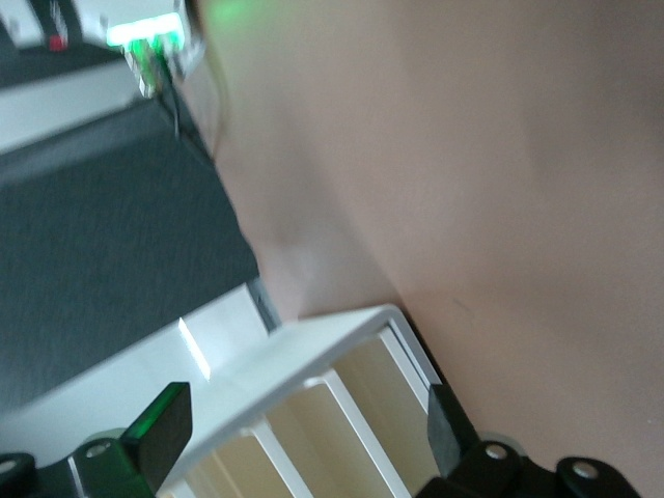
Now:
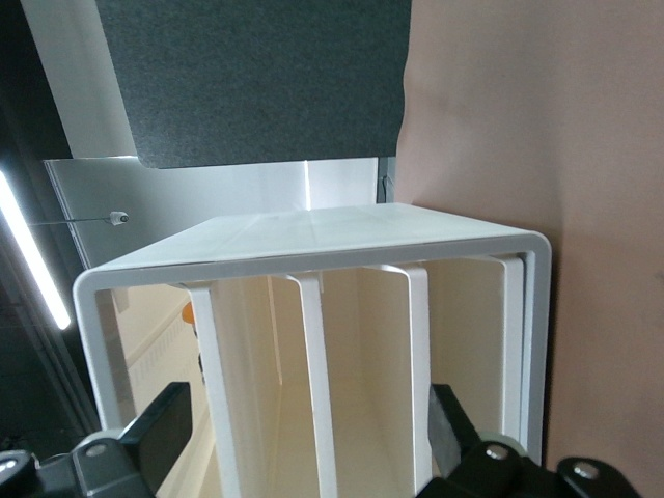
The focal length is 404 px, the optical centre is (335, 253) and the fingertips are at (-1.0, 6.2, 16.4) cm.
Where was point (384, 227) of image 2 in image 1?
[289, 352]
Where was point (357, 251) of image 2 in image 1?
[283, 382]
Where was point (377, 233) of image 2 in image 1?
[287, 360]
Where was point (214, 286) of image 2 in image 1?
[187, 477]
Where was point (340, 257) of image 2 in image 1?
[272, 395]
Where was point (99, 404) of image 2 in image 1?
out of view
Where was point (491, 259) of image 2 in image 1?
[371, 337]
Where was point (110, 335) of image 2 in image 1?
out of view
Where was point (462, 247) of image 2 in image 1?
[349, 338]
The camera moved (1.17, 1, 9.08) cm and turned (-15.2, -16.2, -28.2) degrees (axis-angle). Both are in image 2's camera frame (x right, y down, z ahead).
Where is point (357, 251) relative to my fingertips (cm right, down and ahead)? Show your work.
Same point in image 1: (283, 382)
Lens distortion: small, but there's too little parallax to triangulate reliably
Depth ≈ 24.1 cm
Right of the camera = (x − centre x) × depth ÷ focal length = (357 − 335) × 24.1 ÷ 404 = 1.3 cm
Down from the camera = (y − centre y) × depth ÷ focal length = (251 − 253) × 24.1 ÷ 404 = -0.1 cm
Offset = (right, down, depth) − fingertips = (1.3, -0.1, 24.1) − (-1.0, 6.2, 16.4) = (2.3, -6.3, 7.7) cm
Would closing now pinch that exact spot? no
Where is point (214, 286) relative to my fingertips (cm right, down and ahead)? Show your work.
Same point in image 1: (187, 477)
Lens distortion: small
Corrected for the turn = (187, 477) rotated by (15.2, 16.2, 28.2) degrees = (261, 290)
Parallax in x = 261 − 214 = 47 px
Pixels from centre = 261 − 335 = -74 px
Depth = (focal length × move right − pixels from centre × move ahead) ÷ parallax = (404 × 1.17 − (-74) × 9.08) ÷ 47 = (472.68 − (-671.92)) ÷ 47 = 1144.6 ÷ 47 = 24.4 cm
Right of the camera = (x − centre x) × depth ÷ focal length = (214 − 335) × 24.4 ÷ 404 = -7.3 cm
Down from the camera = (y − centre y) × depth ÷ focal length = (286 − 253) × 24.4 ÷ 404 = 2.0 cm
Offset = (right, down, depth) − fingertips = (-7.3, 2.0, 24.4) − (-1.0, 6.2, 16.4) = (-6.3, -4.2, 8.0) cm
Would closing now pinch that exact spot? no
